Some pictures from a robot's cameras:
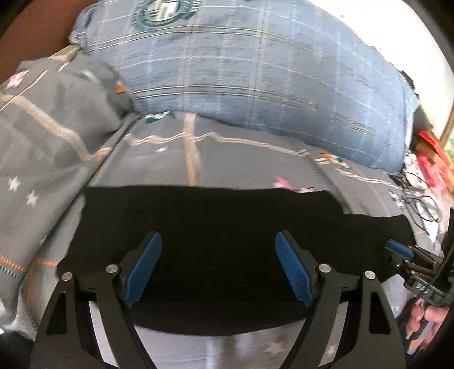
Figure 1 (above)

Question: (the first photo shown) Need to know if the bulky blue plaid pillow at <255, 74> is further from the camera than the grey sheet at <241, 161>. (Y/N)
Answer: Y

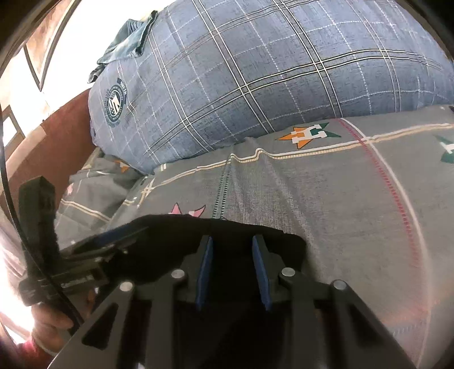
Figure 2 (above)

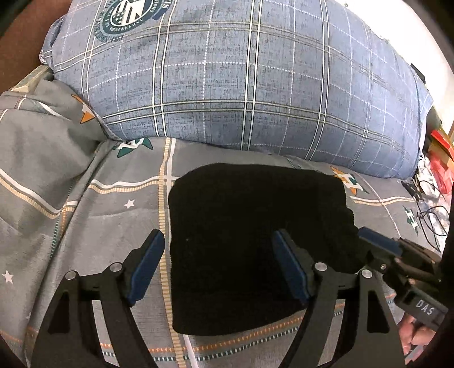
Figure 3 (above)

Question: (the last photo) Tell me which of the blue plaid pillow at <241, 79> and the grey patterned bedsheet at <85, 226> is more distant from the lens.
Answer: the blue plaid pillow

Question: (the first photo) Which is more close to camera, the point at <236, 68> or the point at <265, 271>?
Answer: the point at <265, 271>

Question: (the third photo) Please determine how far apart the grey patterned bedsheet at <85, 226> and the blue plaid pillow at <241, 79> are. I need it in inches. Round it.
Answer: 13 in

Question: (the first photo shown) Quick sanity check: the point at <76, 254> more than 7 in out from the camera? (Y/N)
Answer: N

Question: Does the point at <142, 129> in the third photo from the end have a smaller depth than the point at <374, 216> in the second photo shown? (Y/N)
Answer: N

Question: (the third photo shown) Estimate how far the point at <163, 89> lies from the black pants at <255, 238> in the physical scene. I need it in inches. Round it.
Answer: 11 in

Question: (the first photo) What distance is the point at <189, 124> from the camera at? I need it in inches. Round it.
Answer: 13 in

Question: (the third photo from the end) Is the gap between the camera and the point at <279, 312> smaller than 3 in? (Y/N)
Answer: N

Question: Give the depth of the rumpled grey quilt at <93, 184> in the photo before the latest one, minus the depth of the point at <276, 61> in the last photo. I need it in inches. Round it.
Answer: 8 in

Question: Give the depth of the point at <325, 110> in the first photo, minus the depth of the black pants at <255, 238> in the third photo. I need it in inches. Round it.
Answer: 10 in

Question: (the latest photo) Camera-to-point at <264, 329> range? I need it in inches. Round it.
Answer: 5 in

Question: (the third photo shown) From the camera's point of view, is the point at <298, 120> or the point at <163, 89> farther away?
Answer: the point at <298, 120>

